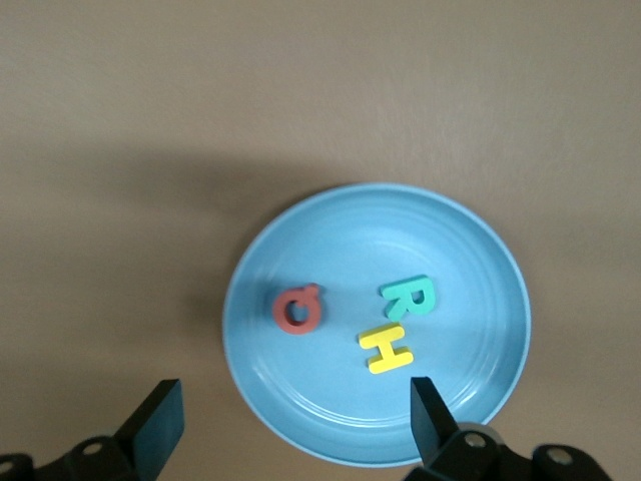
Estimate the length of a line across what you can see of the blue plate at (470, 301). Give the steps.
True size ≈ 19.6 cm
Opposite edges: (243, 396), (507, 249)
Size in the image = √((507 - 243)² + (396 - 249)²) = 302 px
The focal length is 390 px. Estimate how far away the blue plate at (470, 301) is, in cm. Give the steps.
Depth = focal length × true size / size in the image = 390 × 19.6 / 302 = 25.3 cm
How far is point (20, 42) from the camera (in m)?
0.241
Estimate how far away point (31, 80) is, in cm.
24.6
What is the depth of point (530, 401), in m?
0.285
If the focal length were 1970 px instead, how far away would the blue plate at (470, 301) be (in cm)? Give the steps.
Depth = focal length × true size / size in the image = 1970 × 19.6 / 302 = 127.9 cm
